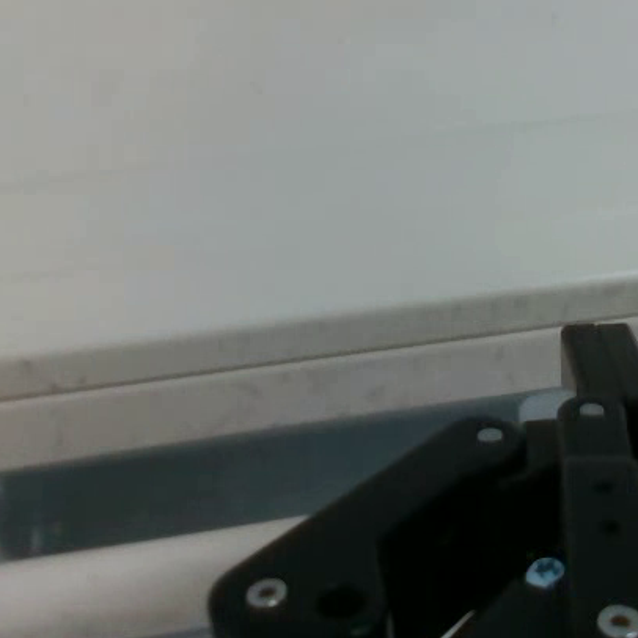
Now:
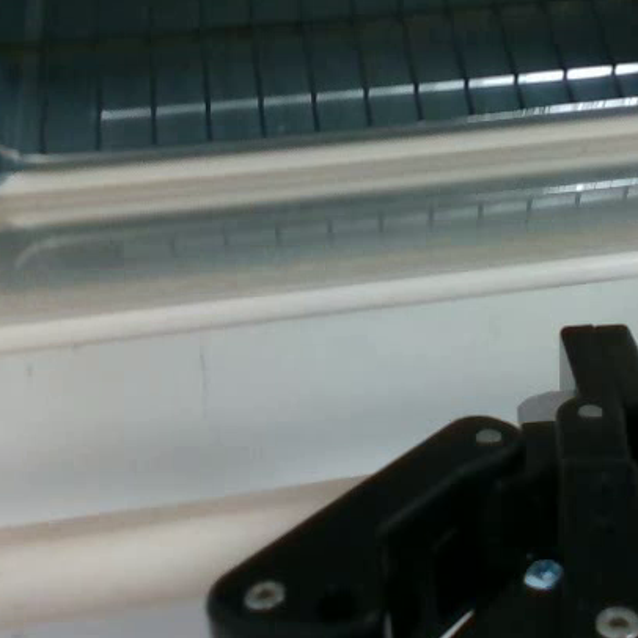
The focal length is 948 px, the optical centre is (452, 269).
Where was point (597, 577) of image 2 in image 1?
on the gripper
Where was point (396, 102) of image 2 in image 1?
hidden
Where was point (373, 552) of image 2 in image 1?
on the gripper
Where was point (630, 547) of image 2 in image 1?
on the gripper
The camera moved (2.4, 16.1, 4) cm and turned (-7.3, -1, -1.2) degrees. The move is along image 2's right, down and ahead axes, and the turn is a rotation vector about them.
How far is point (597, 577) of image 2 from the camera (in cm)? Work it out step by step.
Same point in image 1: it moves with the camera, so can't triangulate
Depth ≈ 10.2 cm
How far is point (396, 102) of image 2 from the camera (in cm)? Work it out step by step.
Same point in image 1: hidden, so can't triangulate
Depth ≈ 47.4 cm
